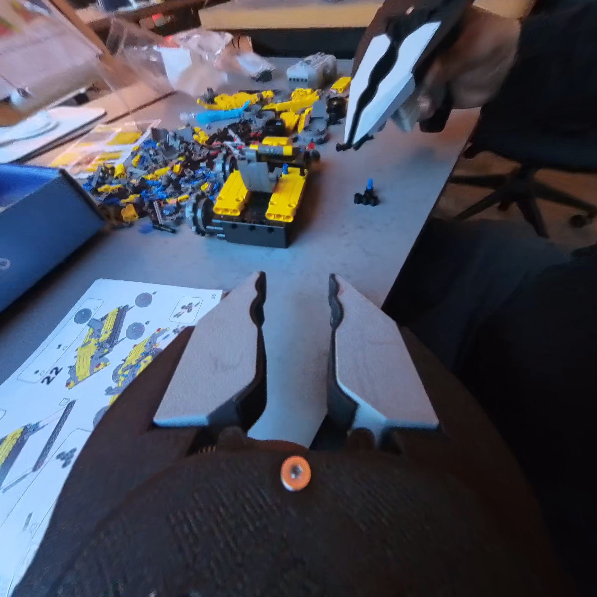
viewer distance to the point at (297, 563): 1.6 in
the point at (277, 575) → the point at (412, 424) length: 1.6 in
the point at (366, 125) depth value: 8.7 in
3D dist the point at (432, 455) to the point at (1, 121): 22.3 in
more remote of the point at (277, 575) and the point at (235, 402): The point at (235, 402)
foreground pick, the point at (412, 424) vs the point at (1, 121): The point at (412, 424)
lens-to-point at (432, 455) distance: 2.2 in
